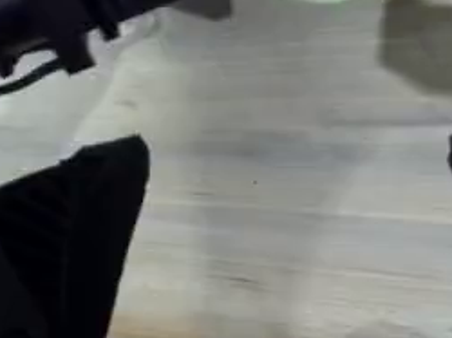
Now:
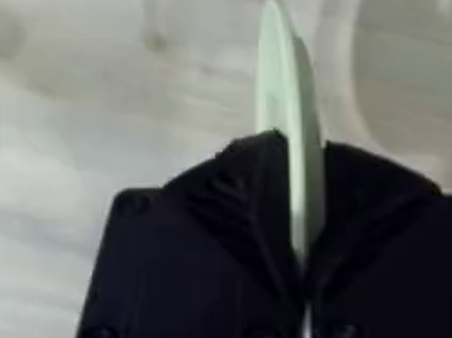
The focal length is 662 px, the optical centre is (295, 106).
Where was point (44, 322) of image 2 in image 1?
hidden
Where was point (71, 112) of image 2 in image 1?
hidden
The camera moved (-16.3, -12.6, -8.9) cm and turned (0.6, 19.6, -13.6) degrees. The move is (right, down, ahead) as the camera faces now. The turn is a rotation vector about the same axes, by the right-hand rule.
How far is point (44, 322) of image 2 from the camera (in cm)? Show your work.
Match in image 1: hidden, so can't triangulate
Estimated depth: about 49.7 cm
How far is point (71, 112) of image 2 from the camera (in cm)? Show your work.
Match in image 1: hidden, so can't triangulate
Estimated depth: about 45.7 cm
